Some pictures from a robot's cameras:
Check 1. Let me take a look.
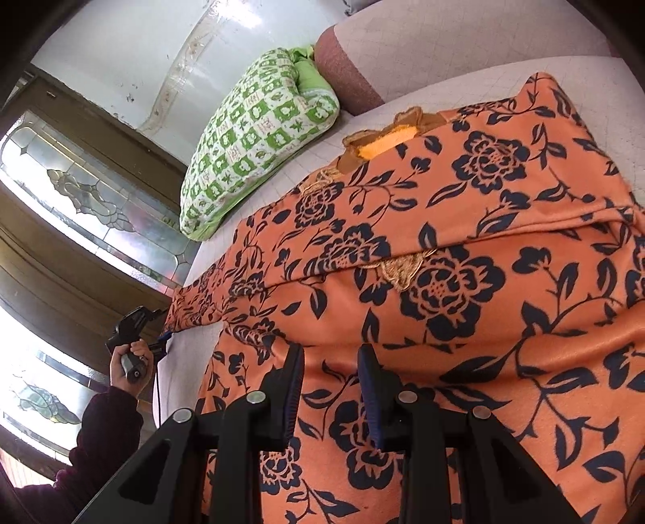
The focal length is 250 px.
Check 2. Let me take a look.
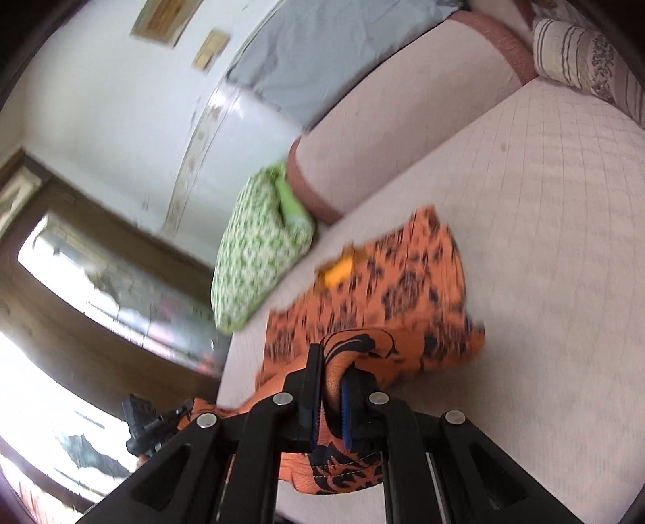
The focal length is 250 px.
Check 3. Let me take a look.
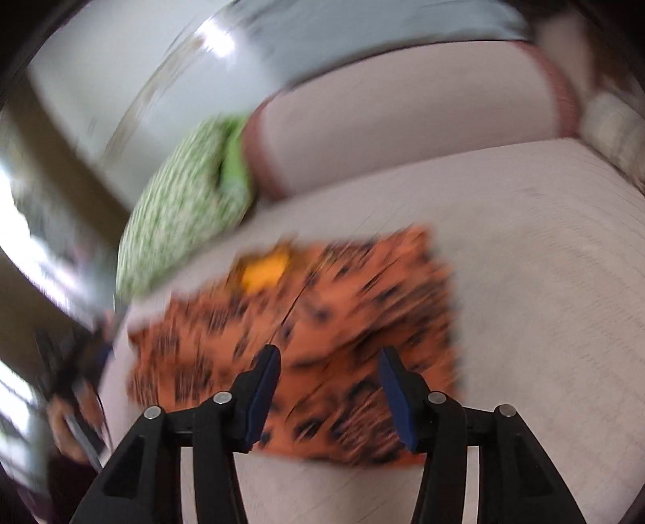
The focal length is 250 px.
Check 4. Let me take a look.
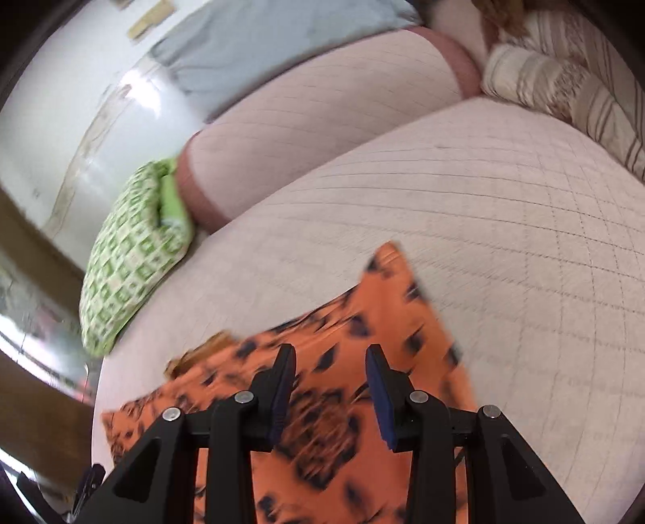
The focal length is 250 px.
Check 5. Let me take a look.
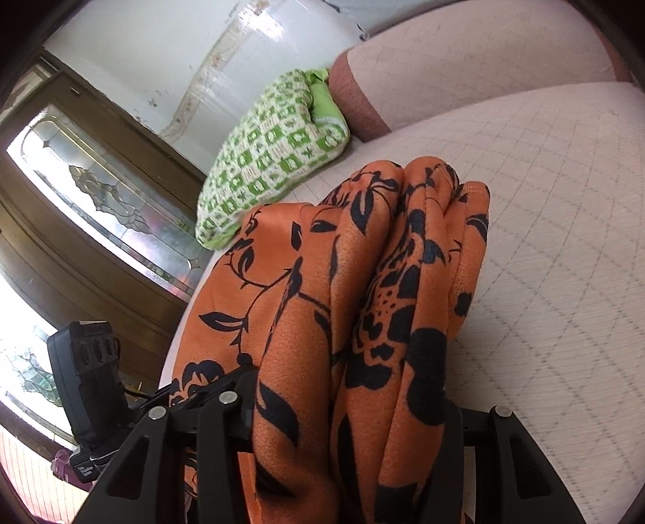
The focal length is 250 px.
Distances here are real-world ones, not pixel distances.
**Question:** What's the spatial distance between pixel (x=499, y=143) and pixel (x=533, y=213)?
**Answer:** 13.5 cm

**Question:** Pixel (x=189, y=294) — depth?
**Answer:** 99.9 cm

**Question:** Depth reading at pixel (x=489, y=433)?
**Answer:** 6.1 cm

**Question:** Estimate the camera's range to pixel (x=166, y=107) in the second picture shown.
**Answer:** 66.5 cm

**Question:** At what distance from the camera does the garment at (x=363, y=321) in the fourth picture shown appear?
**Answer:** 18.4 cm

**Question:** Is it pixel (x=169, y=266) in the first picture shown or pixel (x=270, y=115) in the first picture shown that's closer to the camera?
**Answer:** pixel (x=270, y=115) in the first picture shown

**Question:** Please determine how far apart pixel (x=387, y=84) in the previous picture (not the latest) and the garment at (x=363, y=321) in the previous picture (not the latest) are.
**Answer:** 47.8 cm

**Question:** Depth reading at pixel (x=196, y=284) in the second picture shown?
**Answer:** 126.1 cm

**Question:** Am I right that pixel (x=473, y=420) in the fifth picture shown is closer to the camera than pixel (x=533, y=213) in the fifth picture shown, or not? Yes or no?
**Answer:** yes

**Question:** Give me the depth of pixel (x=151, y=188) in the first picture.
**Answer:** 85.0 cm

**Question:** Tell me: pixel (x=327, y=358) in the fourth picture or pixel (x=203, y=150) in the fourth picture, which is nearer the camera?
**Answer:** pixel (x=327, y=358) in the fourth picture

